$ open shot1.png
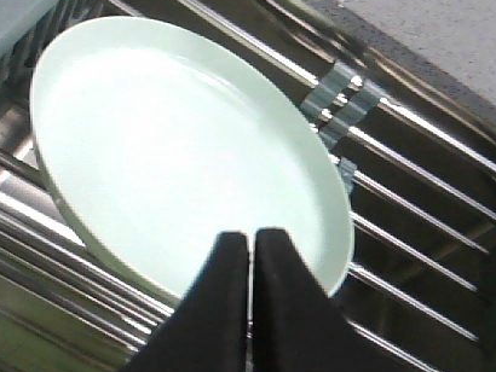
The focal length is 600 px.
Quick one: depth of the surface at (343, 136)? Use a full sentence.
The photo places the surface at (343, 136) at a depth of 15.3 in.
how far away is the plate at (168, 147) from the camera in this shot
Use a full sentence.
The z-distance from the camera to the plate at (168, 147) is 12.5 in.
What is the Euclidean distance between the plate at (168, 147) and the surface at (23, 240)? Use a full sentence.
As the crow flies, the plate at (168, 147) to the surface at (23, 240) is 4.0 in.
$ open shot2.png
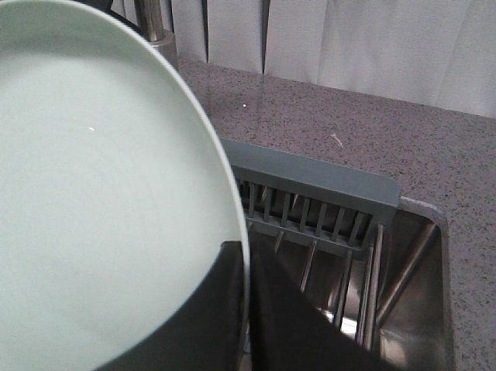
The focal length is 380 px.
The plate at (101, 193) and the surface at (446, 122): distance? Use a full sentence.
Going straight from the plate at (101, 193) to the surface at (446, 122) covers 15.9 in.
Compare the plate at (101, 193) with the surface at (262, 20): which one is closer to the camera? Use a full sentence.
Checking the plate at (101, 193) against the surface at (262, 20), the one with less depth is the plate at (101, 193).
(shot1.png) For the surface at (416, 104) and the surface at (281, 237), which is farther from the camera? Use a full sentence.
Between the surface at (416, 104) and the surface at (281, 237), the one lying at greater depth is the surface at (416, 104).
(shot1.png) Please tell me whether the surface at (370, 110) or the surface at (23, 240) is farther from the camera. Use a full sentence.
Of the surface at (370, 110) and the surface at (23, 240), the one with the larger depth is the surface at (370, 110).
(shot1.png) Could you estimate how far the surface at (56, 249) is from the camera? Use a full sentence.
The camera is separated from the surface at (56, 249) by 9.3 in.
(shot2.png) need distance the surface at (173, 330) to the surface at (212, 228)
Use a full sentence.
The surface at (173, 330) and the surface at (212, 228) are 2.7 in apart.
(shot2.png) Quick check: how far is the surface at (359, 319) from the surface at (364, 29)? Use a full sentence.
A straight line from the surface at (359, 319) to the surface at (364, 29) would be 12.4 in long.
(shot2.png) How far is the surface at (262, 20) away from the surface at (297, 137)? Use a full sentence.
The segment joining the surface at (262, 20) and the surface at (297, 137) has a length of 6.3 in.
